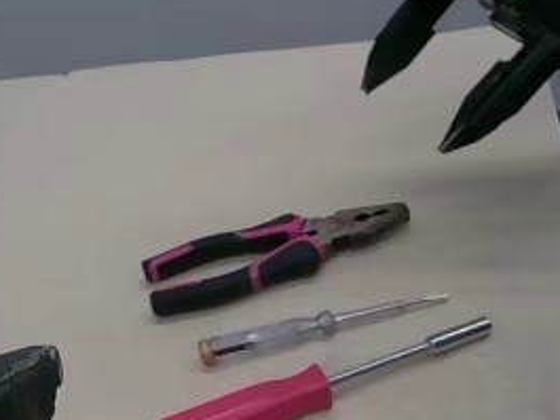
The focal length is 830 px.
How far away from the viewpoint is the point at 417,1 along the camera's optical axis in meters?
0.47

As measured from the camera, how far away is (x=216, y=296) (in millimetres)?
451

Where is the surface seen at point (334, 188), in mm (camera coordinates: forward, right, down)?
(525, 35, -12)

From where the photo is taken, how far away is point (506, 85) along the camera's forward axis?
431mm

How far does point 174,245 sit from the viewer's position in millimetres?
505

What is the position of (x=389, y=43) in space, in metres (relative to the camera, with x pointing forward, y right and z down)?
(0.494, 0.064, -0.096)

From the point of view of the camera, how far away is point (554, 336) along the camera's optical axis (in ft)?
1.30

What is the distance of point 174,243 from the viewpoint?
0.51 m

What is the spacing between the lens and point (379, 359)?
391 millimetres

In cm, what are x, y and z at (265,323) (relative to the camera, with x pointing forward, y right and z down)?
(43.5, -0.7, 6.1)

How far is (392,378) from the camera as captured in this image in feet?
1.28

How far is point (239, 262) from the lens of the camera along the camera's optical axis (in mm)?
481

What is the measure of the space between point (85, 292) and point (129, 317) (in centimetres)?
4.1
